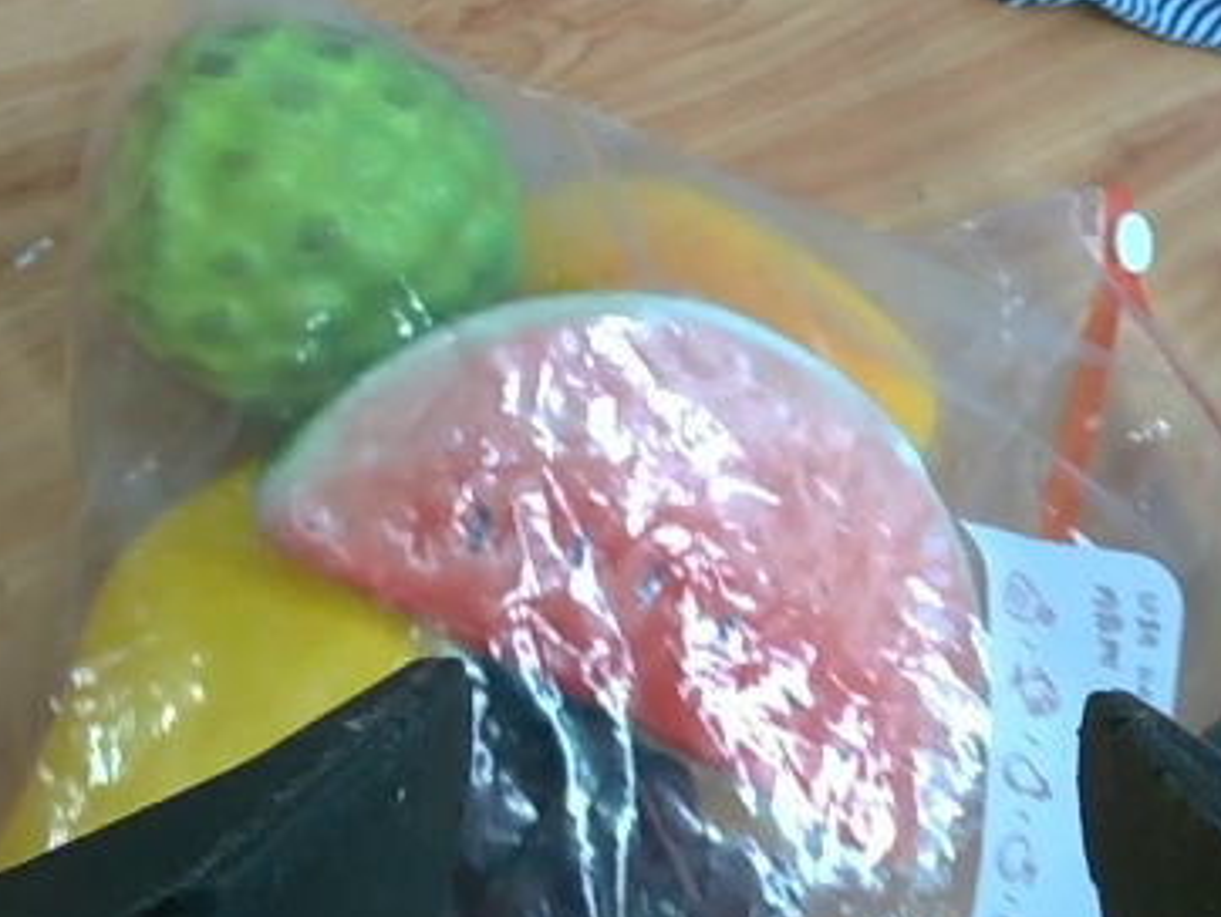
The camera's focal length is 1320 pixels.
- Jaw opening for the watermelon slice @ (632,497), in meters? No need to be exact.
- 0.08 m
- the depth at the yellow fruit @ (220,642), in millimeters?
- 217 mm
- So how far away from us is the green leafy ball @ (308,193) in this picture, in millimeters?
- 228 mm
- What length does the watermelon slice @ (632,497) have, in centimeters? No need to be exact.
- 13 cm
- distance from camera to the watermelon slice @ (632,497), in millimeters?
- 239 mm
